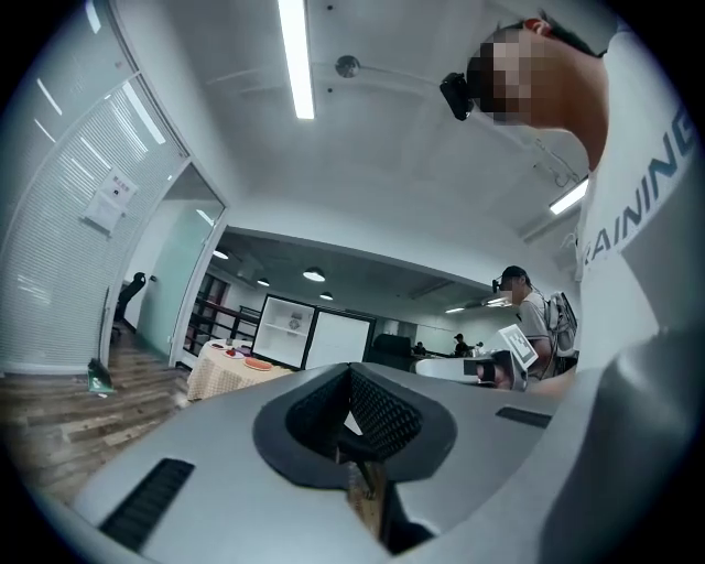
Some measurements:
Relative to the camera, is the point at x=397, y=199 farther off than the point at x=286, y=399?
yes

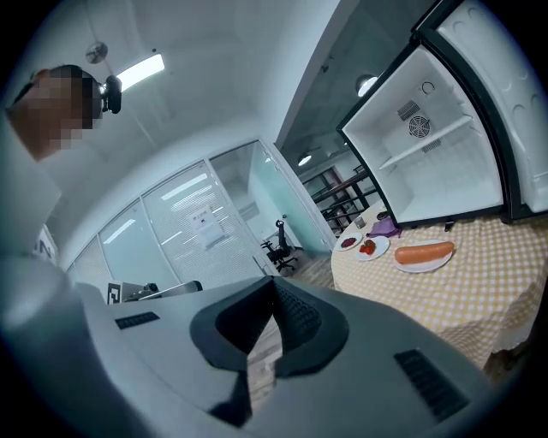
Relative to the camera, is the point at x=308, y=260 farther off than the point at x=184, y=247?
yes

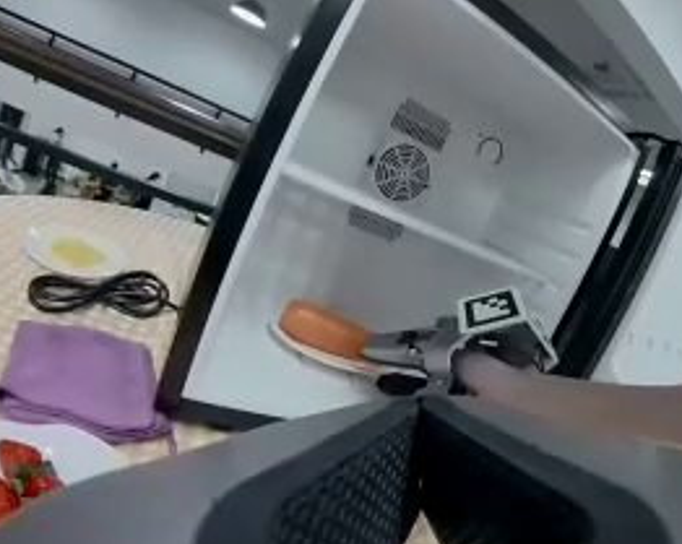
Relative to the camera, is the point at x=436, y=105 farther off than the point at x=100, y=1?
no

